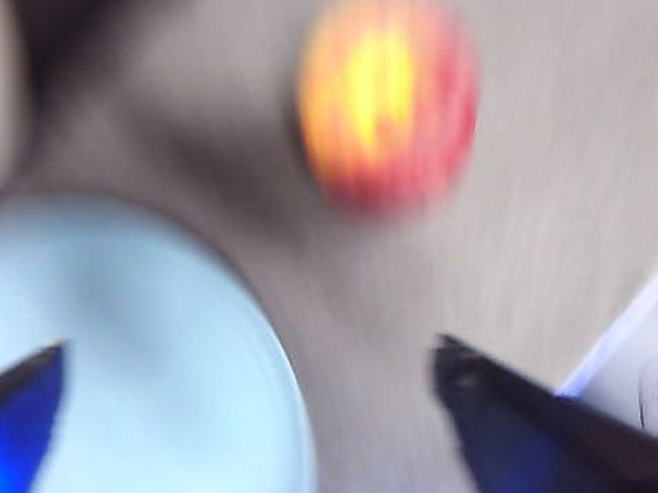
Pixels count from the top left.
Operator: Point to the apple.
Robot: (388, 94)
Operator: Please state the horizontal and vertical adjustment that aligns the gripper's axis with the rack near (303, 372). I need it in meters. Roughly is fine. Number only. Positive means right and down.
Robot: Not in frame
